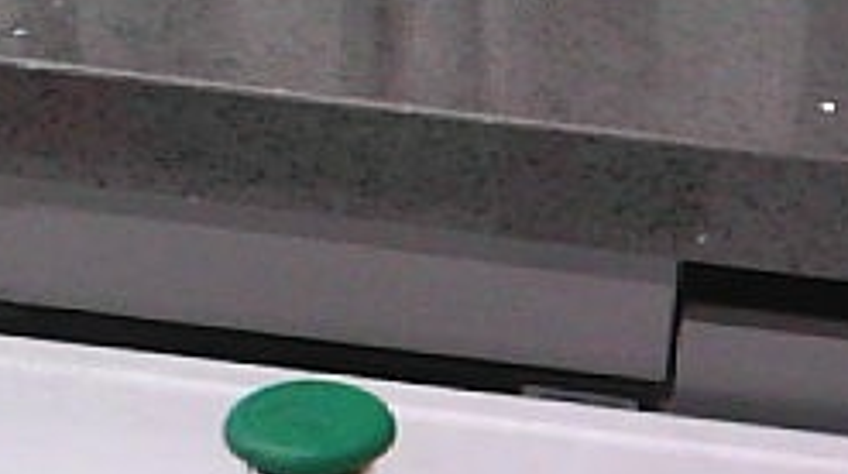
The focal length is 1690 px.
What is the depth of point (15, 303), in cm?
57.5
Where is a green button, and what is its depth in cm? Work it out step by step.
Position in the image: (296, 431)
Opposite edges: (224, 432), (393, 432)
Size in pixels = 393 - 224 = 169 px
Physical size: about 3.7 cm
Distance = focal length * physical size / size in pixels = 1690 * 3.7 / 169 = 37.0 cm
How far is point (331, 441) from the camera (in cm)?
37.5
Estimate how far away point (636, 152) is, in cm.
51.0
